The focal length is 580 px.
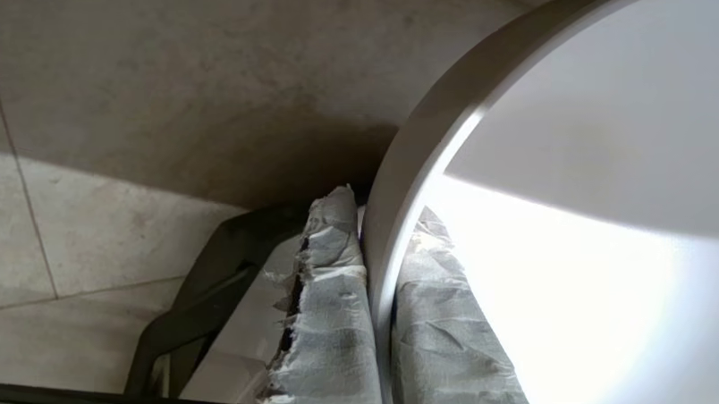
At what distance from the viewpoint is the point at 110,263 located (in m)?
0.66

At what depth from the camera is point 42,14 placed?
0.56 meters

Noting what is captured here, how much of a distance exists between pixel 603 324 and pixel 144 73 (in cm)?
56.5

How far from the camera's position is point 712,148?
140mm

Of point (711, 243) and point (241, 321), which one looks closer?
point (711, 243)

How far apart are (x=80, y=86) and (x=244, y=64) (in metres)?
0.17

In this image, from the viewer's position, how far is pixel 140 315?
68.9 cm

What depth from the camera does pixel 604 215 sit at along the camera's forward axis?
14.9cm

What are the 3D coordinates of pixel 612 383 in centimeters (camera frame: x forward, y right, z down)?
(15.2, 6.6, 4.8)

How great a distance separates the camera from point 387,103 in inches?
27.61

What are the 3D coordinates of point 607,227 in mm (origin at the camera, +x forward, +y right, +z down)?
(151, 62, 7)

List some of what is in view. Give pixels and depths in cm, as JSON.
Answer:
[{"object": "tiled floor", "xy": [107, 97], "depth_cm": 60.6}, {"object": "dish", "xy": [646, 230], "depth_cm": 15.1}]

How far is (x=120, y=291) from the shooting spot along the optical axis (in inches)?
26.48

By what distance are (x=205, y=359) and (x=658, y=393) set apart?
1.304 feet

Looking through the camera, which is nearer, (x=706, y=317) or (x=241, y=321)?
(x=706, y=317)

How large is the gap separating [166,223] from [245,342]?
0.807ft

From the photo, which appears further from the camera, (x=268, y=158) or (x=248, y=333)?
(x=268, y=158)

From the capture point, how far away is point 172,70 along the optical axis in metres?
0.62
